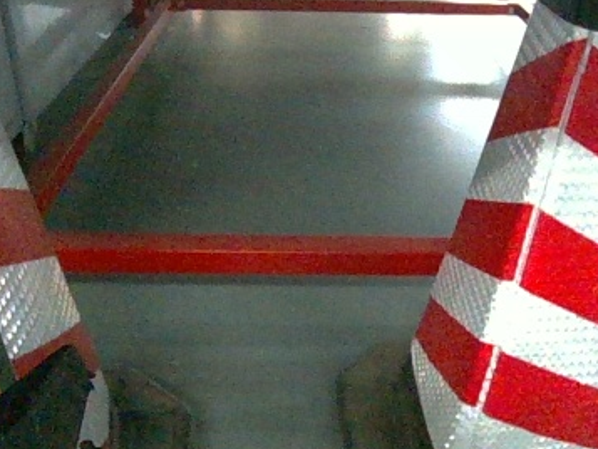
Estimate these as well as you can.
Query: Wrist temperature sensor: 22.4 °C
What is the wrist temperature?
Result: The wrist temperature is 22.4 °C.
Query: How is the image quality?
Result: Grainy and a bit blurry, with bright glare.
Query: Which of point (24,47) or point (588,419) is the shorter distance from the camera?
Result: Point (588,419) is closer.
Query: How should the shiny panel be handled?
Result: Gently, to avoid scratching it.
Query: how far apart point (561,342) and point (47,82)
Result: 115.3 centimeters
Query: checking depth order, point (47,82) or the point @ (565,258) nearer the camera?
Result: The point @ (565,258) sits closer.
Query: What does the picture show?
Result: Two red-and-white striped gripper fingers are in front of a shiny grey surface bordered by red strips.
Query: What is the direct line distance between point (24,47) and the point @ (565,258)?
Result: The distance is about 107.2 centimeters.
